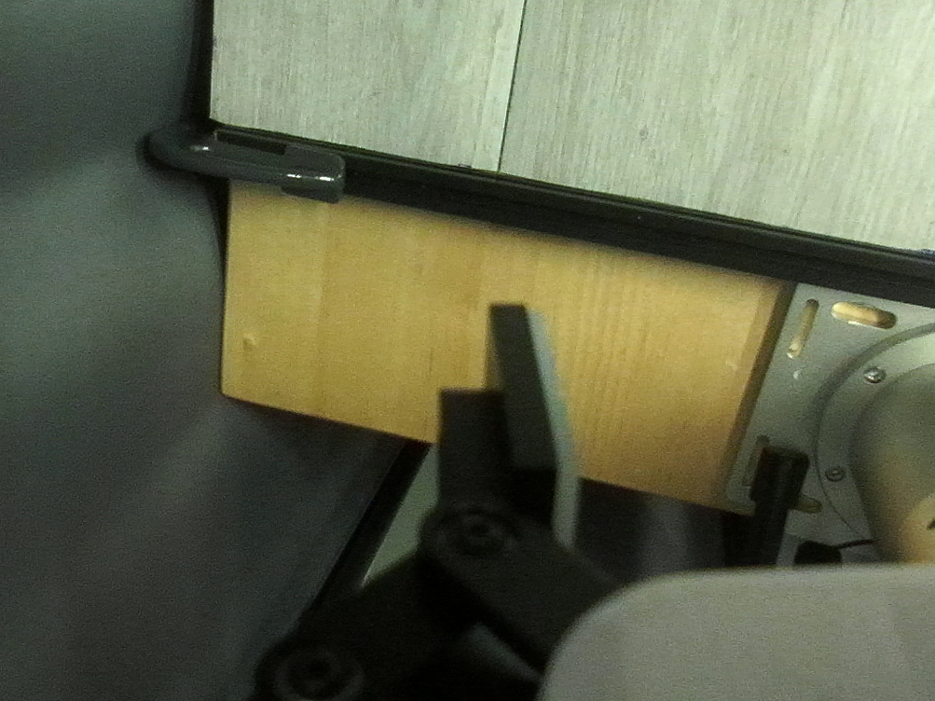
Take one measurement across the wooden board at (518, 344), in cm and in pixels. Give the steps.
True size ≈ 29.0 cm
Edge pixels: (227, 282), (752, 395)
Apparent size = √((752 − 227)² + (395 − 282)²) = 537 px
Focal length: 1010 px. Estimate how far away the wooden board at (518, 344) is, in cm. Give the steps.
Depth = focal length × true size ÷ apparent size = 1010 × 29.0 ÷ 537 = 54.5 cm
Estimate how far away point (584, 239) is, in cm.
49.3
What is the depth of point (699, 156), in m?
0.478
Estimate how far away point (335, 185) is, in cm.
49.9
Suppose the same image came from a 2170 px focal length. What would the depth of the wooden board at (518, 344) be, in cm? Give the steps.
Depth = focal length × true size ÷ apparent size = 2170 × 29.0 ÷ 537 = 117.2 cm
